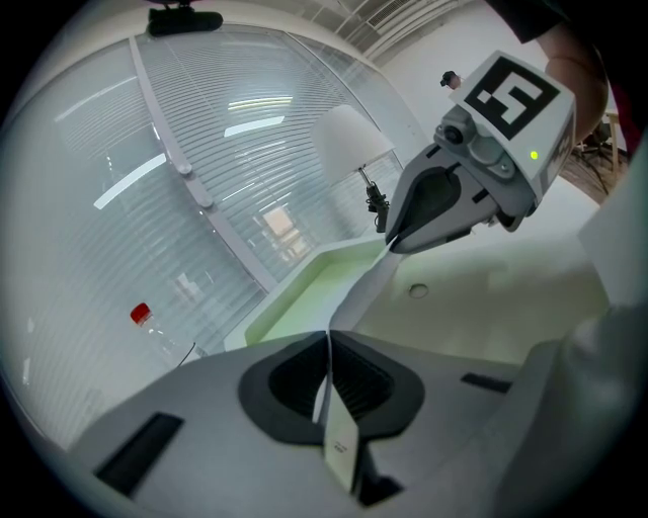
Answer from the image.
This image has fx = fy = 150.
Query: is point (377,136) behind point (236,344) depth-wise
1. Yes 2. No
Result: 1. Yes
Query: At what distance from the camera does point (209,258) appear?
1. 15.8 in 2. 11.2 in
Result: 2. 11.2 in
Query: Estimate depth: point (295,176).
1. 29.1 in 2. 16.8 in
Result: 2. 16.8 in
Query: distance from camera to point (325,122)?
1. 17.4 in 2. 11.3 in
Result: 2. 11.3 in
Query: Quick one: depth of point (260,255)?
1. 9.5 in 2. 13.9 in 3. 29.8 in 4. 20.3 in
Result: 2. 13.9 in
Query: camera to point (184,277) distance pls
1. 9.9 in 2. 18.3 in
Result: 1. 9.9 in
